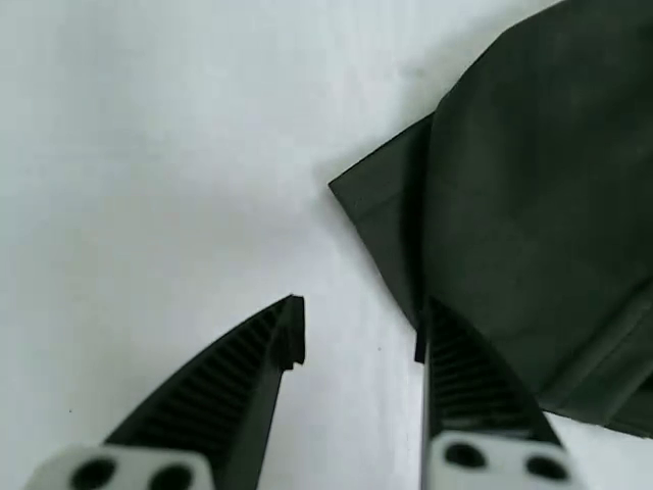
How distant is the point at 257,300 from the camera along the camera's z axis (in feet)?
0.663

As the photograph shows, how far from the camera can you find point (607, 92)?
149 millimetres

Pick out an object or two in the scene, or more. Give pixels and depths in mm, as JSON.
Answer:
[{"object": "black shirt", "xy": [531, 204], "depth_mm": 158}]

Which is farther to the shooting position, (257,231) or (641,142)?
(257,231)

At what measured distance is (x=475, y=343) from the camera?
0.350 ft

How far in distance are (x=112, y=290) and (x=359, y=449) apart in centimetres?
13.5

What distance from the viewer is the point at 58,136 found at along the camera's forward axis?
21.9 cm

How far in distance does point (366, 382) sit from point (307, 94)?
0.122 m

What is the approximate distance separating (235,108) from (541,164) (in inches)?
4.83

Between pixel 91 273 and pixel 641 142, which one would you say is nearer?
pixel 641 142

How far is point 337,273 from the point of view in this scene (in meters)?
0.193

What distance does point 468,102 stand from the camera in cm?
15.8

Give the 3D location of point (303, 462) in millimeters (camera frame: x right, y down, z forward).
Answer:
(-10, 96, 203)

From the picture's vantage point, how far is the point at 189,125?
0.666 ft

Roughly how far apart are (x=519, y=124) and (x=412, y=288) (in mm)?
68

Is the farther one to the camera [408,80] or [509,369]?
[408,80]

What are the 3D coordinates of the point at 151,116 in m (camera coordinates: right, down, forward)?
(-0.078, -0.057, 0.207)

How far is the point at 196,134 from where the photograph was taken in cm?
20.2
